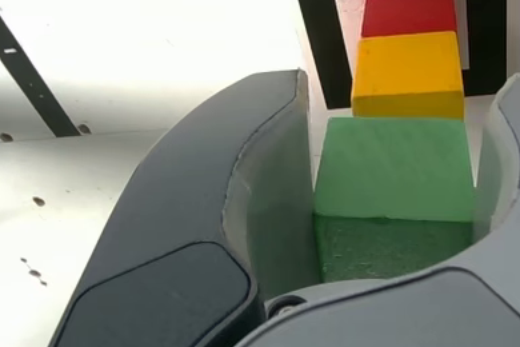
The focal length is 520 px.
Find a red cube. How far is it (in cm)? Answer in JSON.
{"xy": [412, 10], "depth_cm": 23.2}
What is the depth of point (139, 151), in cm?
34.8
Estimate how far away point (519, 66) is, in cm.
26.4
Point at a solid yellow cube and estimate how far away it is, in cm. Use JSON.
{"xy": [407, 75], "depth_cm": 19.6}
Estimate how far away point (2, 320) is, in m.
0.563
